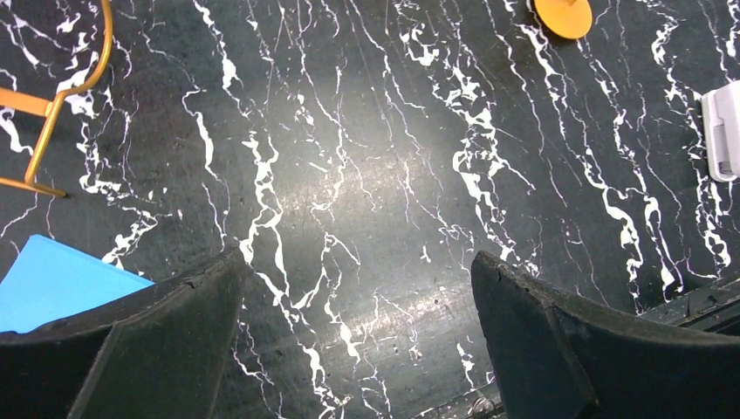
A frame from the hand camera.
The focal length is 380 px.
Need depth of the point at (555, 58) from the camera.
=> 405 mm.
does the point at (93, 360) sit closer to the lens than the point at (204, 201) does
=> Yes.
Which one is more in the foreground, the point at (593, 88) or the point at (215, 51)?
=> The point at (215, 51).
I want to know how far the point at (369, 87) is from the camera.
=> 362 mm.
What's the camera's distance to the point at (227, 164)?
=> 329 mm.
Estimate the real-world distance between the point at (215, 51) and the point at (93, 360).
=> 336 mm.
